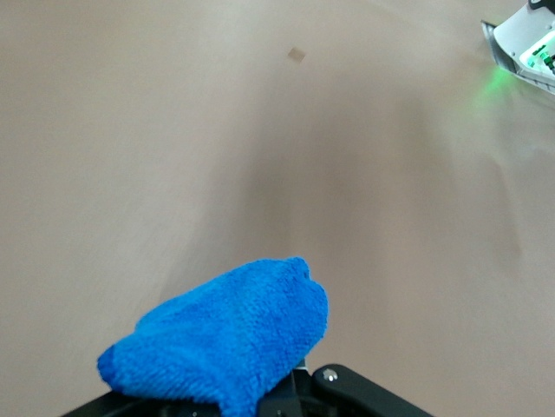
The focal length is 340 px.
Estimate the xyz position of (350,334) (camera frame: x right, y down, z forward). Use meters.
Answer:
(0.077, 0.132, 0.364)

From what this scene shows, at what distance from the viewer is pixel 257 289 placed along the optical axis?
0.12 m

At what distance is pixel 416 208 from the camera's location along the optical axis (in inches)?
19.04

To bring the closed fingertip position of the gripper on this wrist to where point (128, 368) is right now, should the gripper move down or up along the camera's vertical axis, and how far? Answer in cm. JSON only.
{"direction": "up", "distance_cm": 2.0}

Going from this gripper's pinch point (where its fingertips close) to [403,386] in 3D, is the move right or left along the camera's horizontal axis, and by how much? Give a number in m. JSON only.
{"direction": "right", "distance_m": 0.142}

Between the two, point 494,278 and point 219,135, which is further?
point 494,278

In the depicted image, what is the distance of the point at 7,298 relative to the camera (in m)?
0.28

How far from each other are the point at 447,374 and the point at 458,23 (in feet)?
2.71

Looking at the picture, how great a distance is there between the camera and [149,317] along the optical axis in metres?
0.12

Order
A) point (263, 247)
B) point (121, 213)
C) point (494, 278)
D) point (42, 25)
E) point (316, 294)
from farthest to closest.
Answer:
point (494, 278), point (42, 25), point (263, 247), point (121, 213), point (316, 294)

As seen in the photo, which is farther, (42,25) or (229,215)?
(42,25)

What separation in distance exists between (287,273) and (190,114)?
13.98 inches

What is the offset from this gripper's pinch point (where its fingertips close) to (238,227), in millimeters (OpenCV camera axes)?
(-36, -46, 214)

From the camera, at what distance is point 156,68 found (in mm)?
441

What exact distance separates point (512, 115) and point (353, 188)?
488 mm

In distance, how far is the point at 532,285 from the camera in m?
0.49

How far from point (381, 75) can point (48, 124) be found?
0.53 m

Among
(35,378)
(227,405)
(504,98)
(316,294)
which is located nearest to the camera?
(227,405)

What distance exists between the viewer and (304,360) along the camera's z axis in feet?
1.03

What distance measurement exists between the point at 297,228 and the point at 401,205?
6.80 inches

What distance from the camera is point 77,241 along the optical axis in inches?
12.41

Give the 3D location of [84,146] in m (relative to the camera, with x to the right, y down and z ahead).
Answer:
(-0.211, -0.071, 0.360)

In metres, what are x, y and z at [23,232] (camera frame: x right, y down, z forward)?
(-0.234, 0.018, 0.304)

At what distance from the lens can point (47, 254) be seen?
0.992 ft

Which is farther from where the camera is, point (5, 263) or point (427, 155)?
point (427, 155)

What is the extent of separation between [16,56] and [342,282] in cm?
45.4

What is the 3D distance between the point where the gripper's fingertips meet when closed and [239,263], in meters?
0.20
